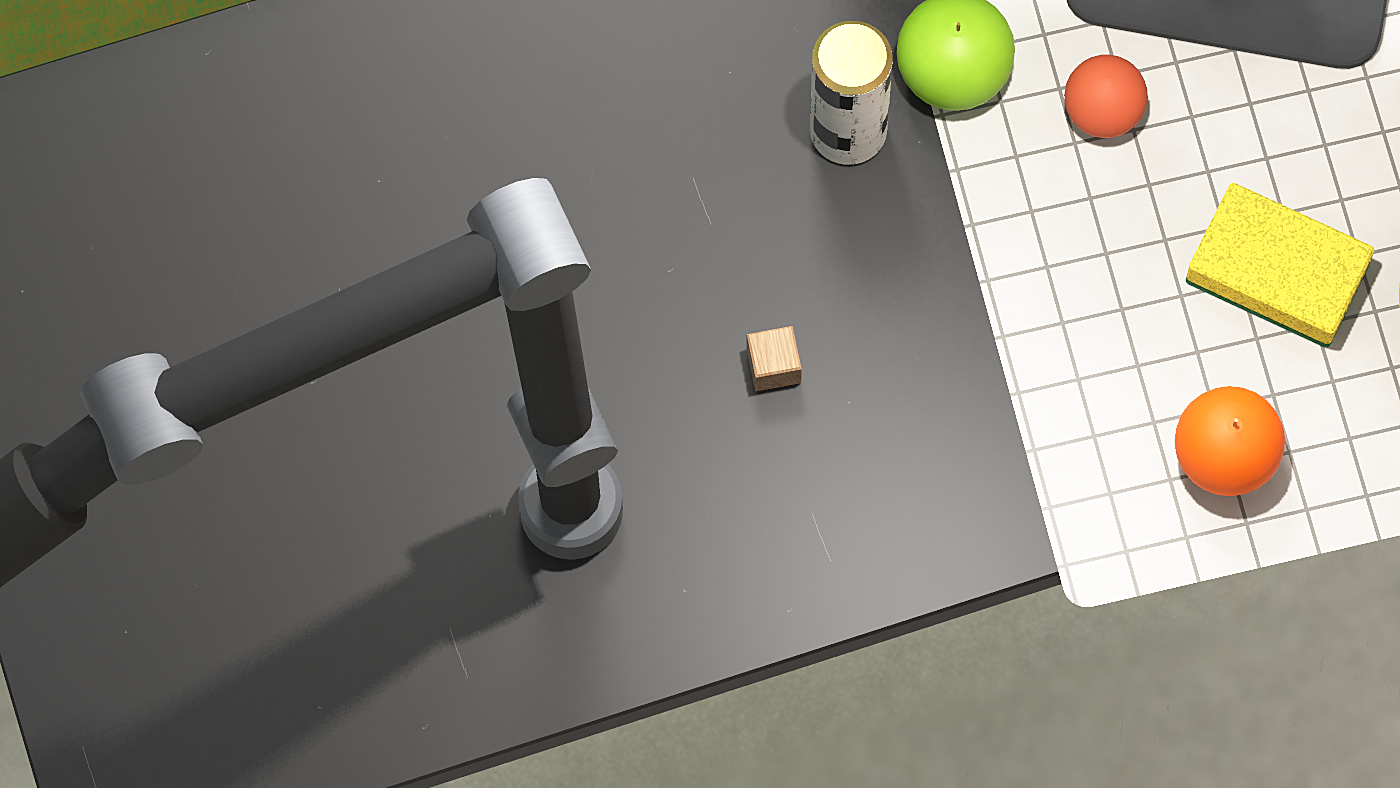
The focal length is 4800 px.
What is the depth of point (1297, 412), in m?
3.226
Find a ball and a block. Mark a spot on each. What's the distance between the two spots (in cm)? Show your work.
Ball: at (1105, 96), depth ~ 324.3 cm
Block: at (774, 358), depth ~ 320.9 cm
Gap across the image ~ 28.6 cm
Depth gap = 324.3 - 320.9 = 3.4 cm
Total distance = sqrt(gap across the image**2 + depth gap**2) = sqrt(28.6**2 + 3.4**2) = 28.8 cm
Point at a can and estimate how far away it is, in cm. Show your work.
Location: (850, 92)
Edge pixels: (811, 91), (889, 94)
Size in pixels = sqrt((889 - 811)**2 + (94 - 91)**2) = 78 px
Real size ~ 5.2 cm
Depth = focal length * real size / size in pixels = 4800 * 5.2 / 78 = 320.0 cm
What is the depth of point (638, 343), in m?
3.247
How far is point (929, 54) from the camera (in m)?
3.239
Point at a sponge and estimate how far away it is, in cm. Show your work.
Location: (1279, 265)
Edge pixels: (1206, 230), (1352, 298)
Size in pixels = sqrt((1352 - 1206)**2 + (298 - 230)**2) = 161 px
Real size ~ 10.8 cm
Depth = focal length * real size / size in pixels = 4800 * 10.8 / 161 = 322.0 cm
